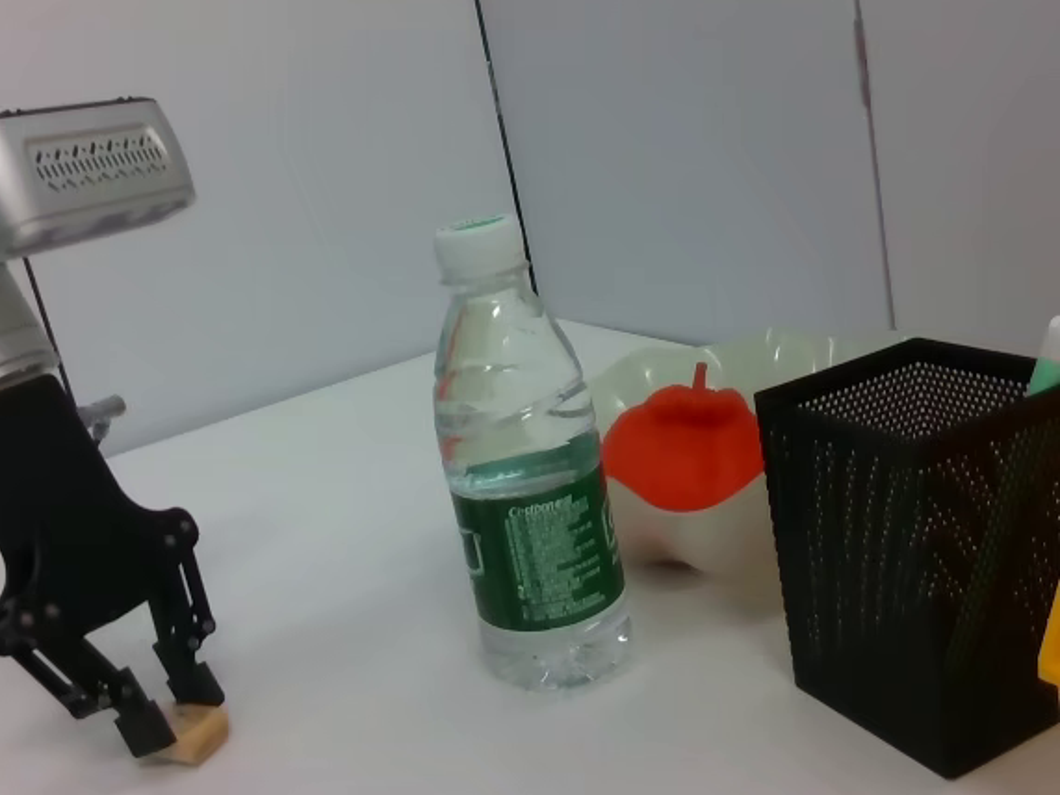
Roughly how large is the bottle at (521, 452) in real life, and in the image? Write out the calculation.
Actual size ≈ 17.7 cm
Opposite edges: (475, 221), (568, 686)
Size in the image = sqrt((568 - 475)^2 + (686 - 221)^2) = 474 px
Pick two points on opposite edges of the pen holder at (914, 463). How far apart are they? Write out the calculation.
Actual size ≈ 13.6 cm
Opposite edges: (907, 342), (907, 755)
Size in the image = 755 - 342 = 413 px
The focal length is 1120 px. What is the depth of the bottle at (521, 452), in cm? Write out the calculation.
Depth = focal length * actual size / size in the image = 1120 * 17.7 / 474 = 41.8 cm
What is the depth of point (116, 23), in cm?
83.3
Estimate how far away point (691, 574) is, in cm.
49.6
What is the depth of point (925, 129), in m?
0.60
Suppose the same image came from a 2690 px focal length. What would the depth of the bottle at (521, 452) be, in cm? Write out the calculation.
Depth = focal length * actual size / size in the image = 2690 * 17.7 / 474 = 100.4 cm
